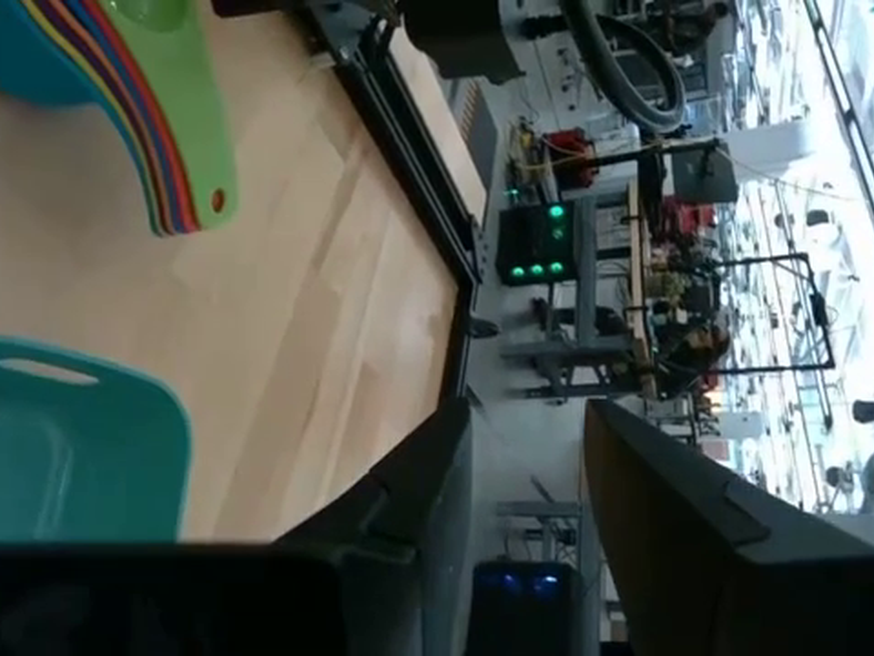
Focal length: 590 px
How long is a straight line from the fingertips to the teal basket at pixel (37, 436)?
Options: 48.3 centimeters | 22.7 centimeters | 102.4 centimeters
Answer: 22.7 centimeters
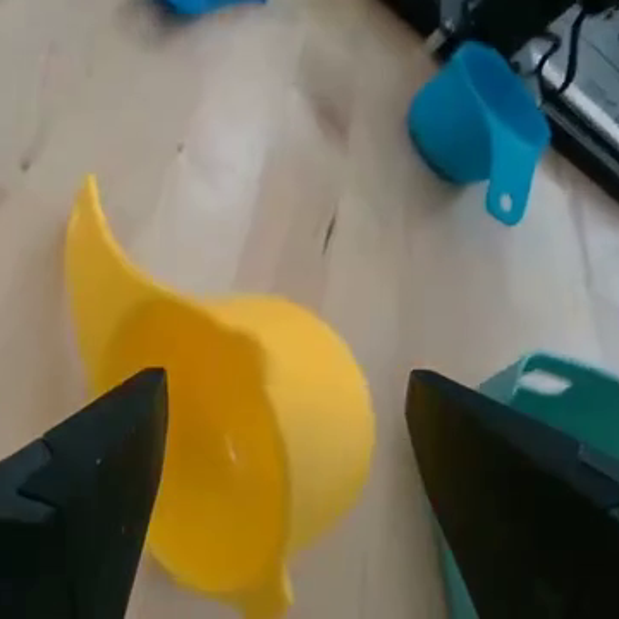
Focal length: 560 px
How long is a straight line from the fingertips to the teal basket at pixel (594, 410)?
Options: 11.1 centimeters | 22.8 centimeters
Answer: 22.8 centimeters
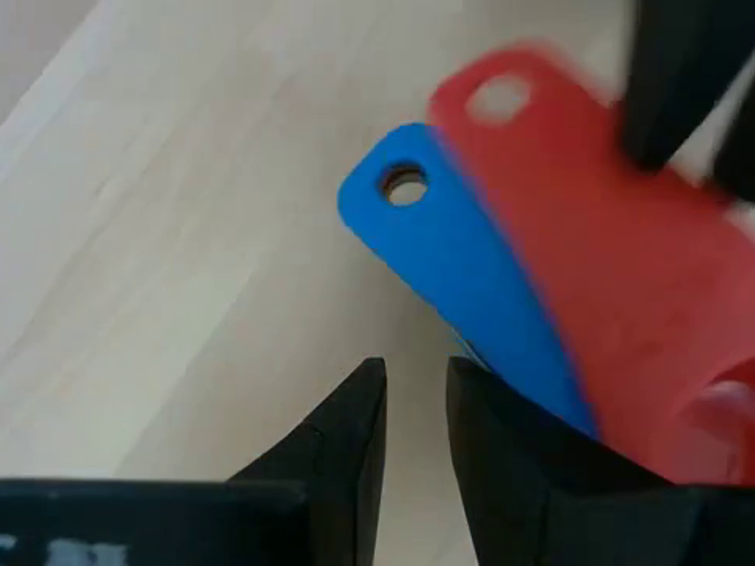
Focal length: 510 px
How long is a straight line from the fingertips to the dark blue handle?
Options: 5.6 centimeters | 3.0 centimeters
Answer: 3.0 centimeters
